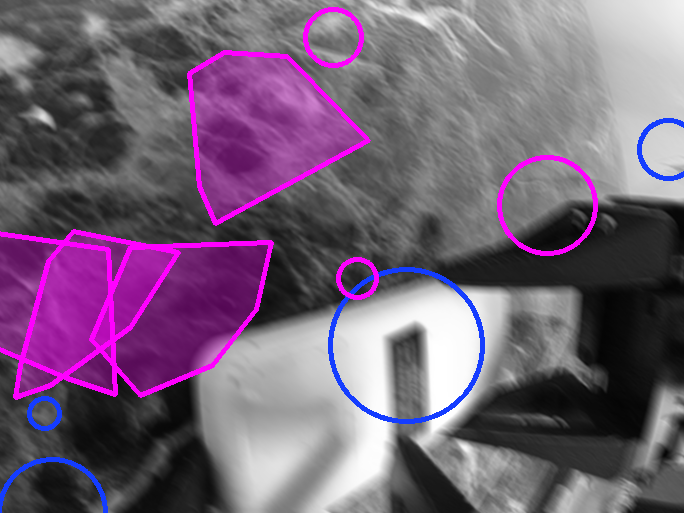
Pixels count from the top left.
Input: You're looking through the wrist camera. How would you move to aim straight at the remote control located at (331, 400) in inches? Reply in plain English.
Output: Approximately 0.3 inches right and 0.4 inches up.
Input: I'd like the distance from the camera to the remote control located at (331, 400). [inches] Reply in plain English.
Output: Its depth is about 3.8 inches.
